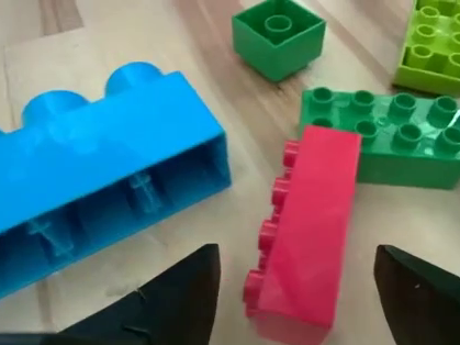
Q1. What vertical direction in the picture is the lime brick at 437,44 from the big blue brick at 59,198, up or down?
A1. up

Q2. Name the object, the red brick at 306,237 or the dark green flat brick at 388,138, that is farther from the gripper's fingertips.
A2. the dark green flat brick

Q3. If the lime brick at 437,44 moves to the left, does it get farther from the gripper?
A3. no

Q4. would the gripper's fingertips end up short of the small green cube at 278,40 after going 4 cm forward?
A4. yes

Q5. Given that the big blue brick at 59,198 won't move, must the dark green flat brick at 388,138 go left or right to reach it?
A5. left

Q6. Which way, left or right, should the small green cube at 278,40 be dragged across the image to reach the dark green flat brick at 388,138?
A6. right

